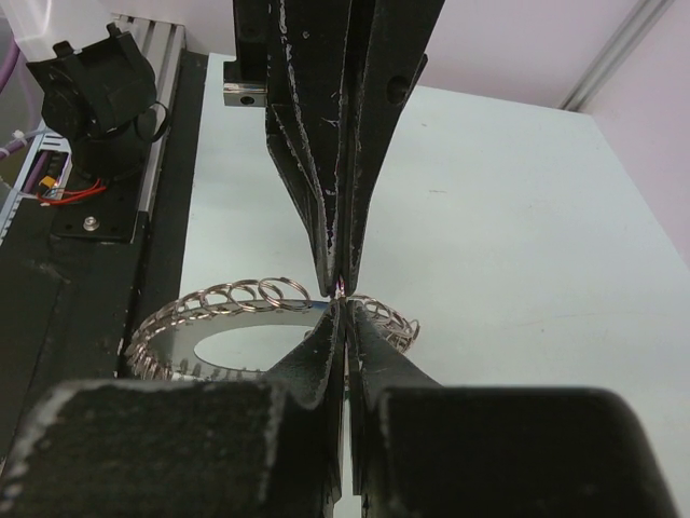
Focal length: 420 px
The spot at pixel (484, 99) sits 76.0 cm from the camera.
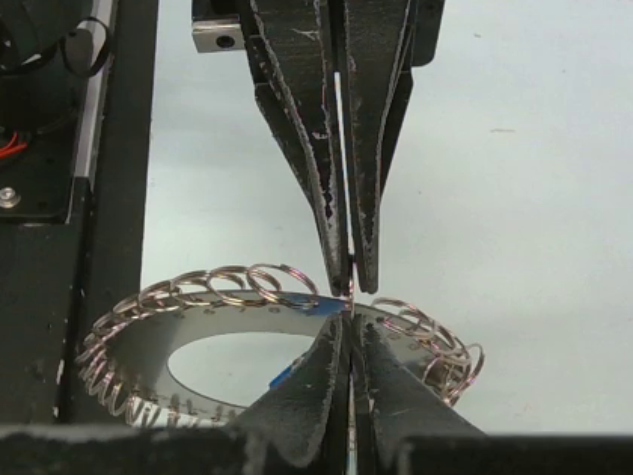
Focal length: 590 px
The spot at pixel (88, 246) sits 41.3 cm from the camera.
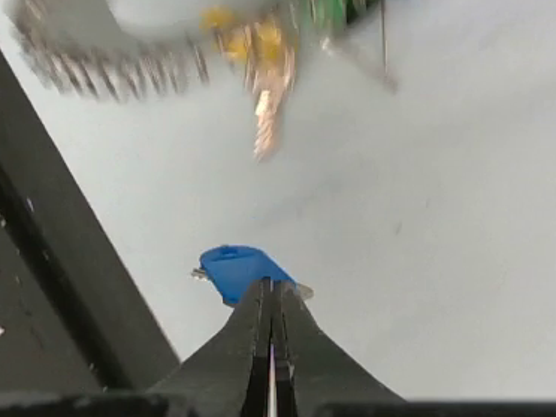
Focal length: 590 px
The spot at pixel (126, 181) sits 30.1 cm from the camera.
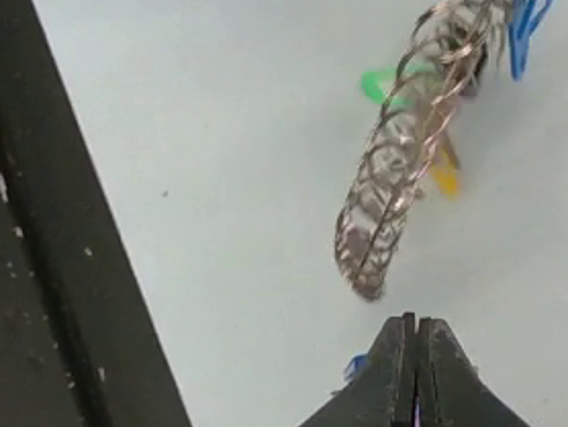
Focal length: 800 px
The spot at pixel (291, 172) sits 41.1 cm from the camera.
